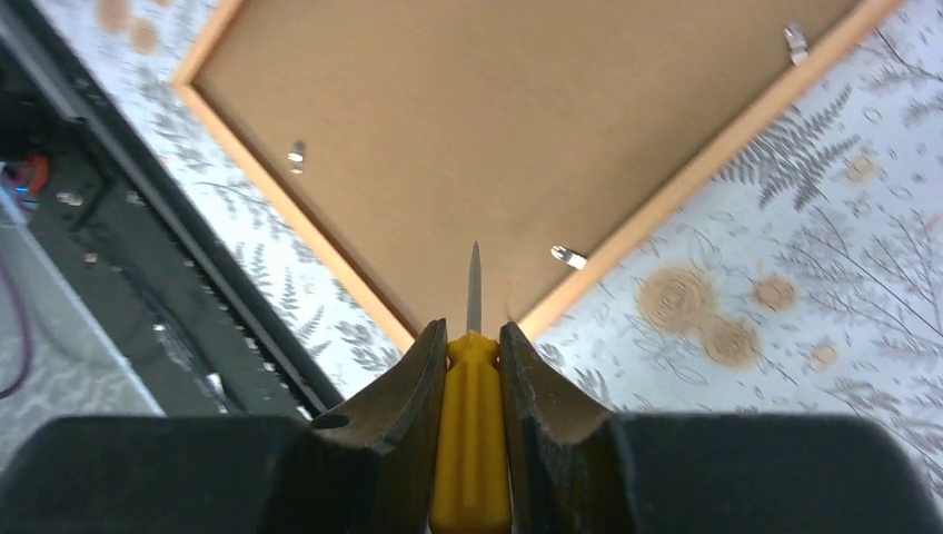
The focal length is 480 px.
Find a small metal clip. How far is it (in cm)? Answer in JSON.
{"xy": [561, 253], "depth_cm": 30.8}
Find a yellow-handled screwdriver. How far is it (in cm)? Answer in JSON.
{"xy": [469, 490], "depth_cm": 8.7}
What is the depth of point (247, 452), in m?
0.032
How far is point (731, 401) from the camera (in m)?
0.296
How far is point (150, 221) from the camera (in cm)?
41.0
